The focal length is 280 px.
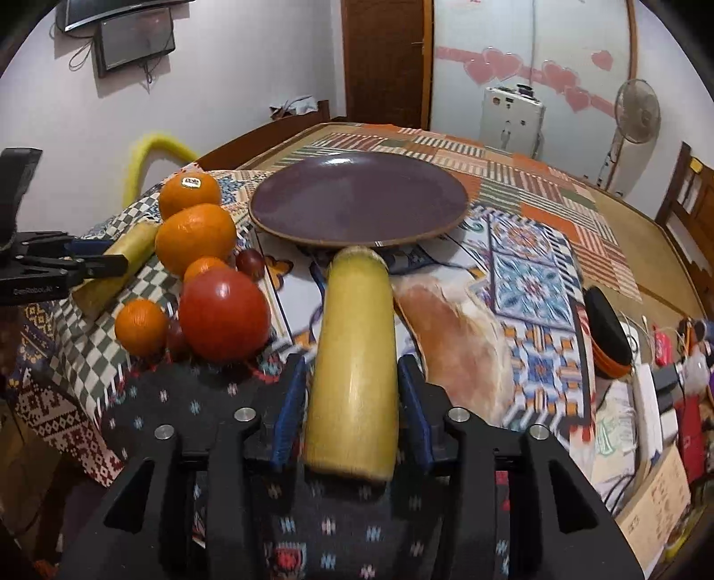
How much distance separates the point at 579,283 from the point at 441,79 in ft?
6.661

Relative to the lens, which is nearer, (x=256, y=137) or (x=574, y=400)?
(x=574, y=400)

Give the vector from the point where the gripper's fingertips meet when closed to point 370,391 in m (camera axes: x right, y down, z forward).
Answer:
(0.007, -0.001, -0.030)

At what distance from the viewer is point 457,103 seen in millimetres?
1512

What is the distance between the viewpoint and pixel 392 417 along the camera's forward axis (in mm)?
98

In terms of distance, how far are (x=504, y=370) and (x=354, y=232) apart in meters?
0.143

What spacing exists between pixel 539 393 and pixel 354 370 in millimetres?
109

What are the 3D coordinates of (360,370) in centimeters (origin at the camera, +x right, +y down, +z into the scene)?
(0.4, 2.8, 10.3)

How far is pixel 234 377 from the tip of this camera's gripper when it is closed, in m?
0.063

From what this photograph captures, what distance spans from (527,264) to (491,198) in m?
0.565

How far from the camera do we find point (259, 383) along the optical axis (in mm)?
132

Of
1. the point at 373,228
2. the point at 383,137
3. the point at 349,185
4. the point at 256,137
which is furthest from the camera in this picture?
the point at 383,137

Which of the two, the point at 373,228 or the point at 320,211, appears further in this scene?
the point at 320,211

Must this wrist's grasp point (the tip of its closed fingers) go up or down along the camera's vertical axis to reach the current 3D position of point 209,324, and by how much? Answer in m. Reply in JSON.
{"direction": "up", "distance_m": 0.024}

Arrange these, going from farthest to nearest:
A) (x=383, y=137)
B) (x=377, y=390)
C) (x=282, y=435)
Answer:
(x=383, y=137) → (x=377, y=390) → (x=282, y=435)

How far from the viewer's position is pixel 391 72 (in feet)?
6.359

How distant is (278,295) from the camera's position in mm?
177

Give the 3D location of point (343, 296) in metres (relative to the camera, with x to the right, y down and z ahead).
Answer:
(-0.003, 0.000, 0.129)

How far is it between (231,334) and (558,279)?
234mm

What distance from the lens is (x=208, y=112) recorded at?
1.156 meters

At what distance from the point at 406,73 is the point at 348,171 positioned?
8.391 feet

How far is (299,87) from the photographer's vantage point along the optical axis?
177.5cm

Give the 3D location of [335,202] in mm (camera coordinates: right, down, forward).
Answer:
(-12, -85, 243)

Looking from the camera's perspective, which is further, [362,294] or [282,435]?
[362,294]

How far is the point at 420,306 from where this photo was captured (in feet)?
0.499

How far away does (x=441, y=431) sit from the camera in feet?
0.232

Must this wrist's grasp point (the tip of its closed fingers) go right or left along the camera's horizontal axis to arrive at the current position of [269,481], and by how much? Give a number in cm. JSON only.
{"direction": "left", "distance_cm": 3.6}
